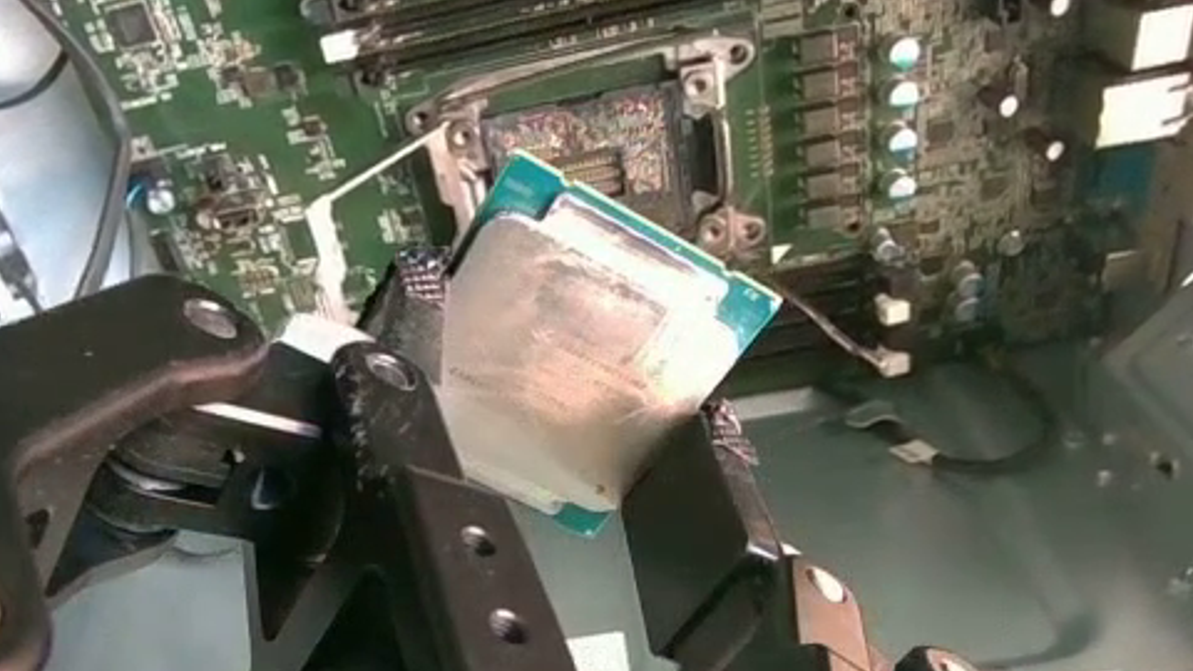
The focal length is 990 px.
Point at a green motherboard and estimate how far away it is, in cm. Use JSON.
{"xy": [789, 48], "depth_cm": 28.2}
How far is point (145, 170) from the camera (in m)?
0.307
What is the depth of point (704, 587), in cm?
12.7
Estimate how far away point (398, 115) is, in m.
0.296
